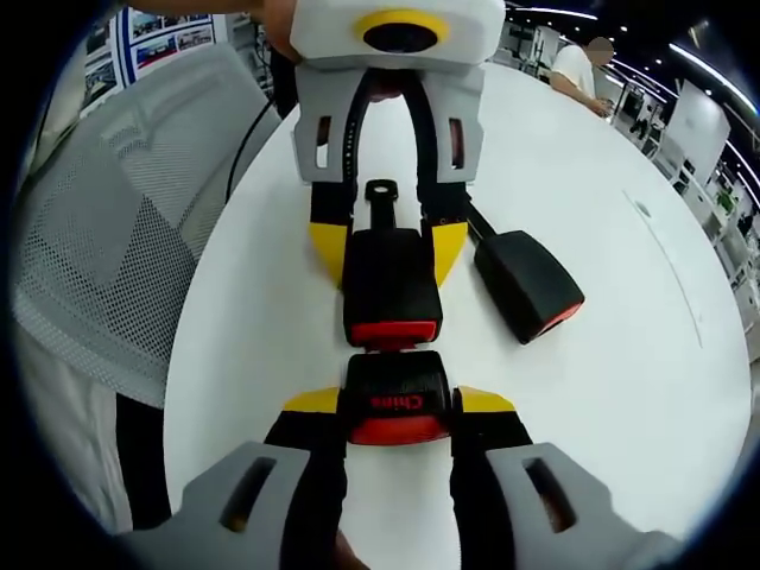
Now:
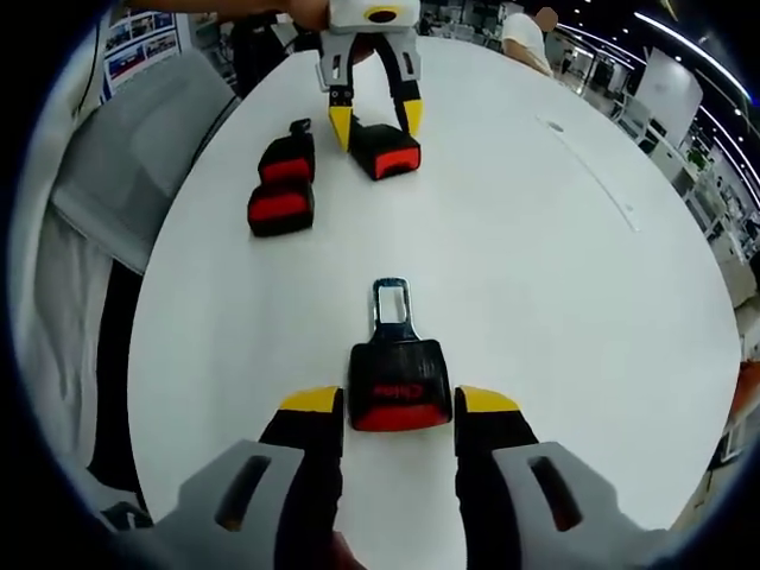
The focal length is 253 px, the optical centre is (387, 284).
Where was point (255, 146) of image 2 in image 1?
hidden
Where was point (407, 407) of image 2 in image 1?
moved
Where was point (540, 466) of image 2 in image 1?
on the gripper
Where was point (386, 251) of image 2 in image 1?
hidden
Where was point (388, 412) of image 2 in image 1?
moved
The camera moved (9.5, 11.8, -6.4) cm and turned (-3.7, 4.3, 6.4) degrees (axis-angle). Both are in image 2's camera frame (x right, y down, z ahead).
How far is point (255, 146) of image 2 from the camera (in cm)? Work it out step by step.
Same point in image 1: hidden, so can't triangulate
Estimated depth ≈ 26.1 cm
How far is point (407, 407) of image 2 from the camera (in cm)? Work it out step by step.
Same point in image 1: it moved, so can't triangulate
Estimated depth ≈ 10.6 cm
